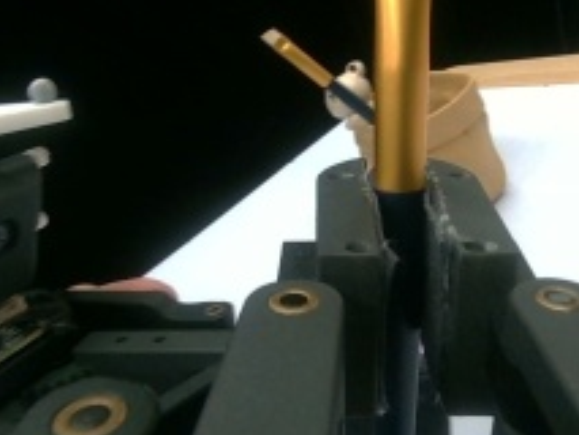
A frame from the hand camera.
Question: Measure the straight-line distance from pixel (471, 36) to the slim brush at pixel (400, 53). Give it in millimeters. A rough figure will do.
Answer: Somewhere around 1336 millimeters.

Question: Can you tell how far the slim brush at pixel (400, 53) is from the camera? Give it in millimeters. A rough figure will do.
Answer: Looks like 98 millimeters.

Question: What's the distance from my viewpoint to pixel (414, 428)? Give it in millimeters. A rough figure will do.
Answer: Roughly 100 millimeters from the viewpoint.

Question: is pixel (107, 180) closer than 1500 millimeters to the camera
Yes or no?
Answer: yes

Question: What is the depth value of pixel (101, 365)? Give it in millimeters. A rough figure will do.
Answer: Maybe 142 millimeters.

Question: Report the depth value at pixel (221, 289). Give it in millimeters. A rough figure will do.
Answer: Maybe 410 millimeters.

